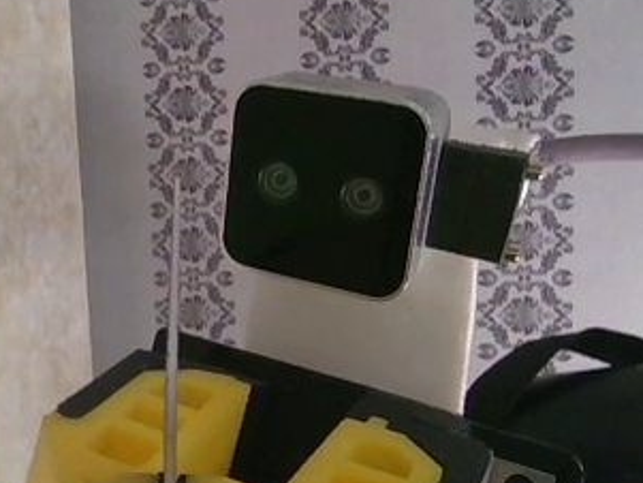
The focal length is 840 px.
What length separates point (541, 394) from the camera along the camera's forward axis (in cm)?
25.2

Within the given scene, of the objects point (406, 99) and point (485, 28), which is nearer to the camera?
point (406, 99)

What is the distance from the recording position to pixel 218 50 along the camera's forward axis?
2.250ft

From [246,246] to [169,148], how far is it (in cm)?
53.1

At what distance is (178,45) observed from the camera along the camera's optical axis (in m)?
0.687

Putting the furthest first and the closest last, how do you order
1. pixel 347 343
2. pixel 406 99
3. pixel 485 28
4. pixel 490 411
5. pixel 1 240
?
1. pixel 485 28
2. pixel 1 240
3. pixel 490 411
4. pixel 347 343
5. pixel 406 99

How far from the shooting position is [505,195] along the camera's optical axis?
0.174 meters

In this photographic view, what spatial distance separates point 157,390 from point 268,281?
0.164 ft

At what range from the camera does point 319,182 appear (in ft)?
0.586

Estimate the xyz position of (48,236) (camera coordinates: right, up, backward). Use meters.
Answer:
(-0.192, 0.003, -0.573)

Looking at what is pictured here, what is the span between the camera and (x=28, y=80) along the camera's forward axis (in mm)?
540

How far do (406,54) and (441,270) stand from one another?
20.52 inches

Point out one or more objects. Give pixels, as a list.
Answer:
- thin dark credit card [171,336]

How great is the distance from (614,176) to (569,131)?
4.7cm

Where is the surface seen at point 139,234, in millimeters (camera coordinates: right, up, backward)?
(-155, 6, -710)

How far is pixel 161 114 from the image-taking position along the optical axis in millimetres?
696

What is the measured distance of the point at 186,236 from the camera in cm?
70.8

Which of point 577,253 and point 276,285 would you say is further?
point 577,253
